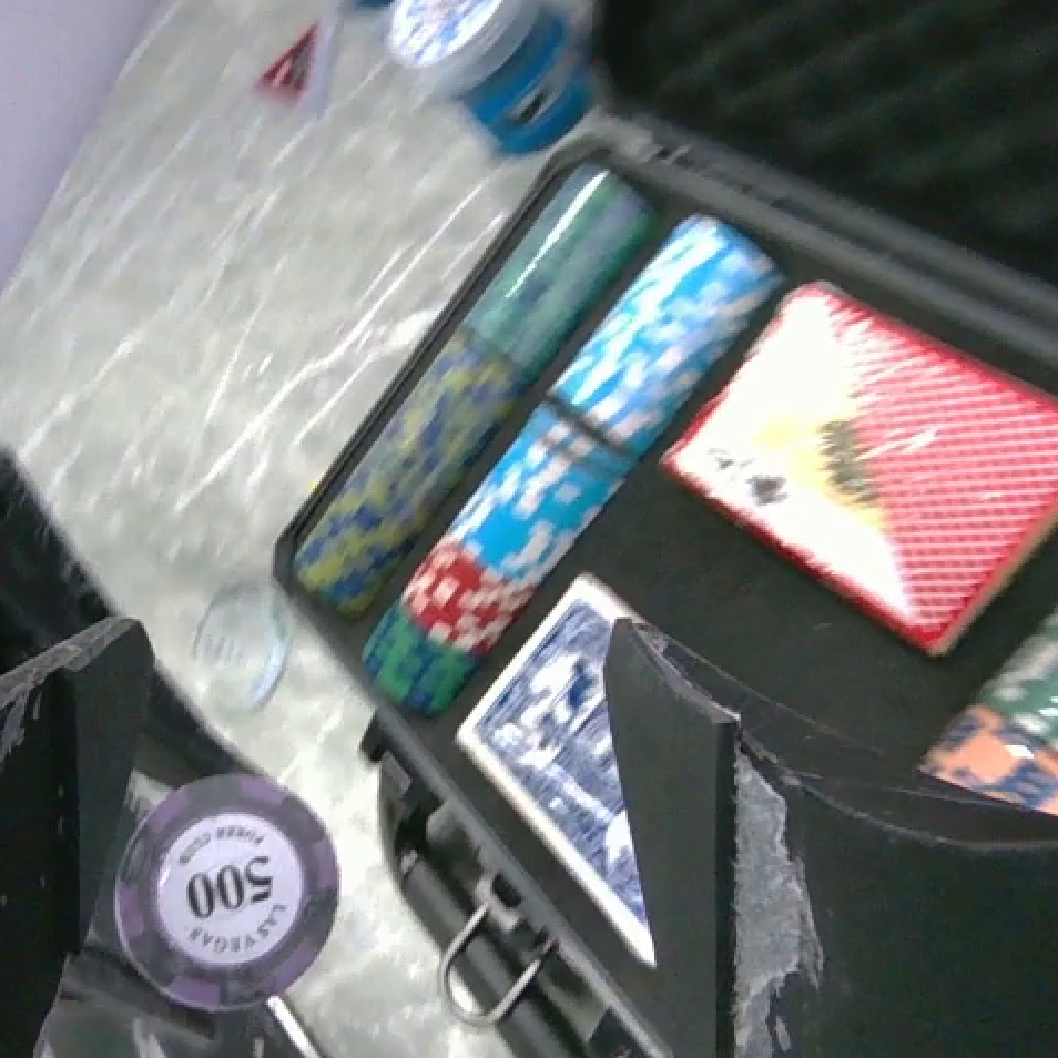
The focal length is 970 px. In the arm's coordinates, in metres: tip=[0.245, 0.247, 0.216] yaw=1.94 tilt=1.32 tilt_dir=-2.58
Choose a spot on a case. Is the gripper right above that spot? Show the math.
Case: at (1028, 165)
Where the gripper would land: (711, 751)
Error right in the picture ≈ 0.102 m
Error up in the picture ≈ 0.141 m
Picture right, in the arm's axes = (cos(yaw), sin(yaw)) = (cos(1.94), sin(1.94)) = (-0.361, 0.933)
Picture up, in the arm's axes = (-sin(yaw), cos(yaw)) = (-0.933, -0.361)
Move = error right × picture right + error up × picture up = 0.102 × (-0.361, 0.933) + 0.141 × (-0.933, -0.361) = (-0.168, 0.044) m
Target = tip + move = (0.245, 0.247) + (-0.168, 0.044) = (0.077, 0.291) m
Distance to move = √((-0.168)² + 0.044²) = 0.174 m
Lined up (within 0.02 m)? 0.174 ≥ 0.02, so no
